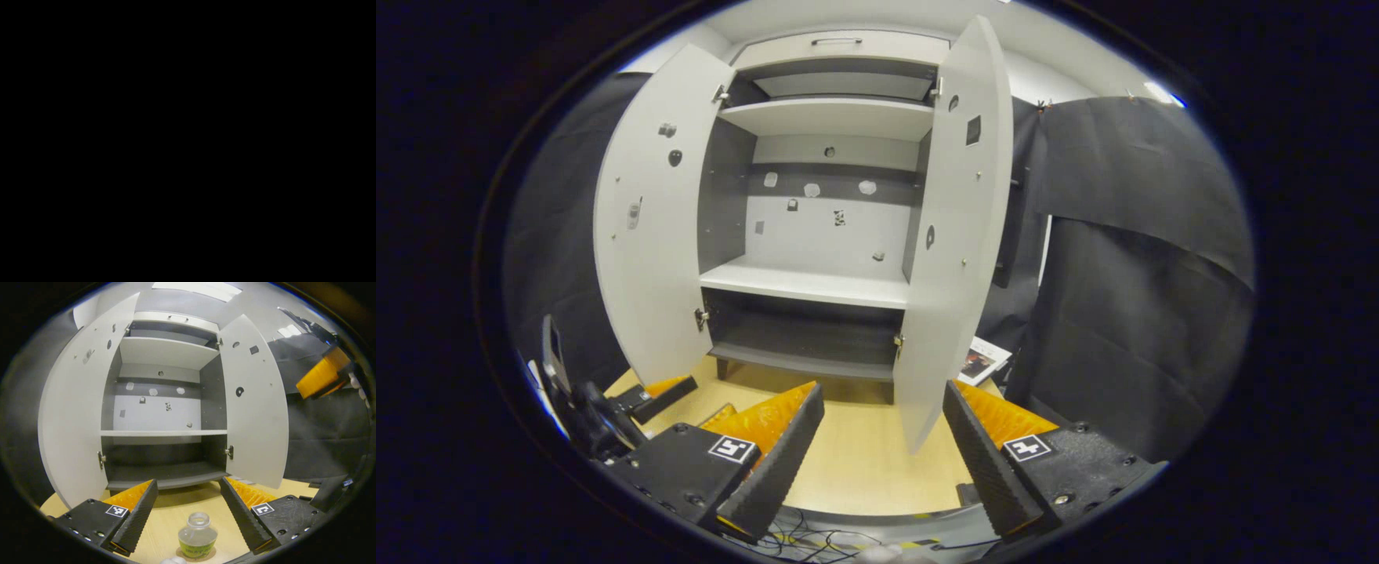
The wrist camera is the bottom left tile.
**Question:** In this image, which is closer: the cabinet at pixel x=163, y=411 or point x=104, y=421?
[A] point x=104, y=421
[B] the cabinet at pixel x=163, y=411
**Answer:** [A]

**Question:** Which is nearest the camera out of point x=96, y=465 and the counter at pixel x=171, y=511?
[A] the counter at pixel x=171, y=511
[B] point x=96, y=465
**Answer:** [B]

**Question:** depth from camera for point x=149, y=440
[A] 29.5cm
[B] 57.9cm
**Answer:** [B]

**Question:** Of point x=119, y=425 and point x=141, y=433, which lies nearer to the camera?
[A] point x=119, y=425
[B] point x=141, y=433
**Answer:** [B]

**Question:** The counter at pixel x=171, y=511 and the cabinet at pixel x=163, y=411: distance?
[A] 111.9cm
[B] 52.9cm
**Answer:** [B]

